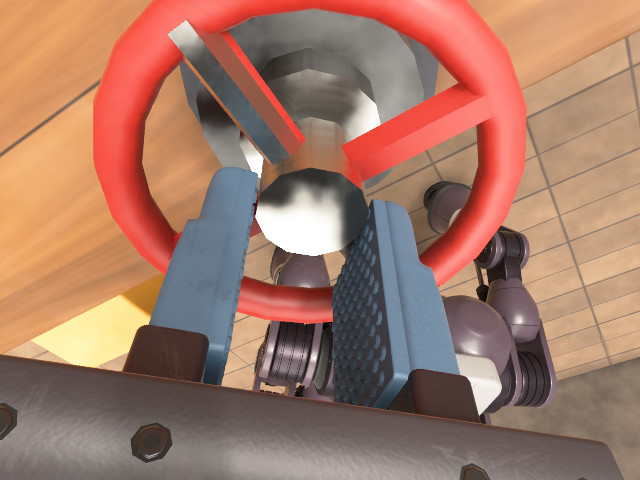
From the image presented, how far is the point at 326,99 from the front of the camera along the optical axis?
0.135 m

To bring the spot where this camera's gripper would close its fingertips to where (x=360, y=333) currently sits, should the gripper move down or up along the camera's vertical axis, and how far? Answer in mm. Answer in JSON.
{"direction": "down", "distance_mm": 21}

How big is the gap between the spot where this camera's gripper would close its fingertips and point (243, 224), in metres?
0.032

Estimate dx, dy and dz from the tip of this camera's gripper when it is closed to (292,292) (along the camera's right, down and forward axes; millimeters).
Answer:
(-3, 18, 25)

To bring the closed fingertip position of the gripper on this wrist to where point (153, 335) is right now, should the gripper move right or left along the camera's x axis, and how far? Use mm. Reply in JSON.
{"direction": "left", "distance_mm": 20}

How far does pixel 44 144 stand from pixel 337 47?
5.25 inches

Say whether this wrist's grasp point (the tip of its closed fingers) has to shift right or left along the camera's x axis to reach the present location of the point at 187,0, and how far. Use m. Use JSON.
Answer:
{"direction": "left", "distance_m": 0.020}

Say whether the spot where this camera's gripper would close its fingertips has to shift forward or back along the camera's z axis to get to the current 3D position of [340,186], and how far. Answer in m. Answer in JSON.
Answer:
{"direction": "back", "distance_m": 0.019}

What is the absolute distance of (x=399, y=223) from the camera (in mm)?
115

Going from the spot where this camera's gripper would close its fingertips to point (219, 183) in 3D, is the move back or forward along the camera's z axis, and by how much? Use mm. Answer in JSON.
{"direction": "back", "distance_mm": 23}

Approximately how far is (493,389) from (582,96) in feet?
2.301

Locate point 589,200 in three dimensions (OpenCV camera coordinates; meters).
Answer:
(0.691, -0.101, 1.216)

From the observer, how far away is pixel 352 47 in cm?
14.1

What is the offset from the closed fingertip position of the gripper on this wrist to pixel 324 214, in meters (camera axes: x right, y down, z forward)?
(0.007, -0.006, -0.014)

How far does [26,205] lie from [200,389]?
0.649ft

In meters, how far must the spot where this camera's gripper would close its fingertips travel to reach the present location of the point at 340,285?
0.018

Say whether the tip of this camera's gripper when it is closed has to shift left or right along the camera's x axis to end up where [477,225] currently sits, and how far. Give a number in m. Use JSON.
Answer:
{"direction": "right", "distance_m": 0.049}

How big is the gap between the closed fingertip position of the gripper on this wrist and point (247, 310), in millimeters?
36

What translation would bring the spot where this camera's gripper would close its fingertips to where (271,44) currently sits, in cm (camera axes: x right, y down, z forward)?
(-0.9, -5.7, 0.9)

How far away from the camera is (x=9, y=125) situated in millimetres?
191
